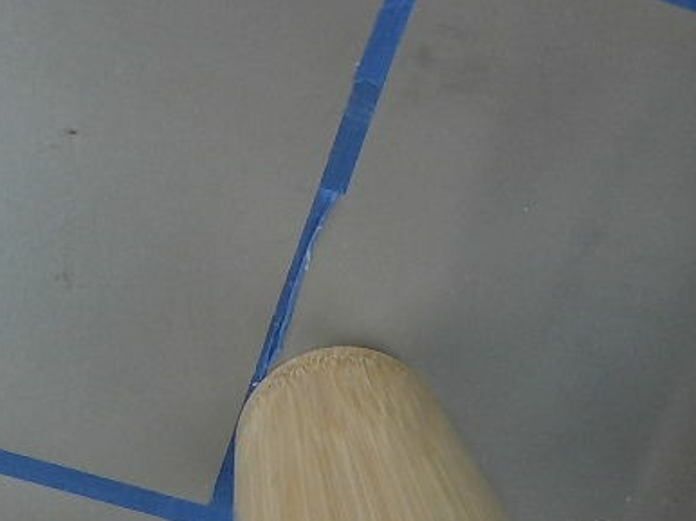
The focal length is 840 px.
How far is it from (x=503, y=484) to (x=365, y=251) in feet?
0.36

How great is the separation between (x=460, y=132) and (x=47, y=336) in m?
0.17

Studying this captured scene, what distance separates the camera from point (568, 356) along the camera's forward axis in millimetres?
325

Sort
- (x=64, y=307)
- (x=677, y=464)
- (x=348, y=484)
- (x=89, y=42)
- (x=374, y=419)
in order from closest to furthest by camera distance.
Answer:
(x=348, y=484) → (x=374, y=419) → (x=89, y=42) → (x=64, y=307) → (x=677, y=464)

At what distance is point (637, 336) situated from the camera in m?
0.33

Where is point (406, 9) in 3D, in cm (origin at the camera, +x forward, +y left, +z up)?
(28.6, -2.0, 8.5)

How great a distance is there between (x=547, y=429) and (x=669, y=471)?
54 mm

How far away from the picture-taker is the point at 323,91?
11.41 inches

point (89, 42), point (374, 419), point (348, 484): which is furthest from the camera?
point (89, 42)

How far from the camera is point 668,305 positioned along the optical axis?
0.33m

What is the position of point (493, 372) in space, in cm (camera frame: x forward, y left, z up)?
(32.3, -5.5, -4.2)

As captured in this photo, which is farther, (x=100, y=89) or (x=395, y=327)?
(x=395, y=327)

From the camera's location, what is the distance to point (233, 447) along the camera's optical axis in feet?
1.05

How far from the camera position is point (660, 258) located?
0.32 meters

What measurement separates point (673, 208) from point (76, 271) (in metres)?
0.22

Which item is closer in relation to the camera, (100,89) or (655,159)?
(100,89)

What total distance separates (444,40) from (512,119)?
37 mm

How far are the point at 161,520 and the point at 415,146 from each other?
0.17 meters

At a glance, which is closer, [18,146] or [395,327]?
[18,146]

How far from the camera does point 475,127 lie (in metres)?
0.30

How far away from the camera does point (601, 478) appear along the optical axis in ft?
1.12

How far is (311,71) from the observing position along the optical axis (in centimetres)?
28.8

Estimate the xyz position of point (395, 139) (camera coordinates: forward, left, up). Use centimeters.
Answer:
(29.7, -1.7, 4.3)
